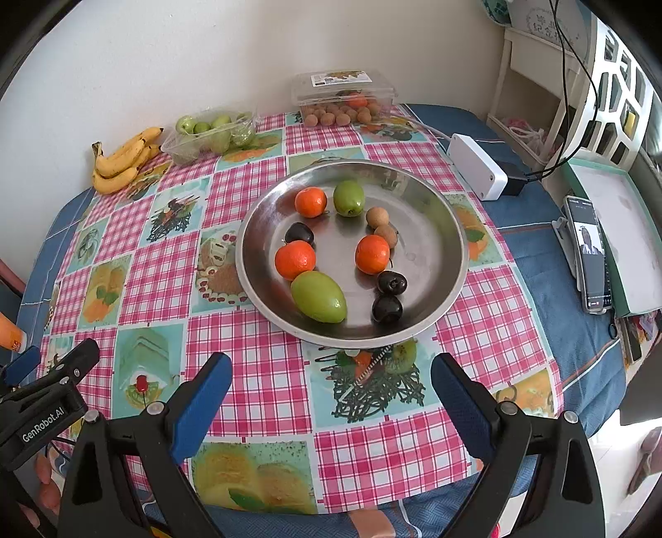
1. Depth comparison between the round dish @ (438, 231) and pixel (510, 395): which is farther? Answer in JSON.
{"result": "round dish @ (438, 231)"}
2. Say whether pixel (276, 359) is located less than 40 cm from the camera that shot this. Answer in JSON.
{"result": true}
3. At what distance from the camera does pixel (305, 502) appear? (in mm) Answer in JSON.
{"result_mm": 153}
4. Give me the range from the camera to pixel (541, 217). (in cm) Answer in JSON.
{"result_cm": 28.5}
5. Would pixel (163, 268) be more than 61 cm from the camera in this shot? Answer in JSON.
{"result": false}
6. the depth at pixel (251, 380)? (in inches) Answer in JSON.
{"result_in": 8.3}
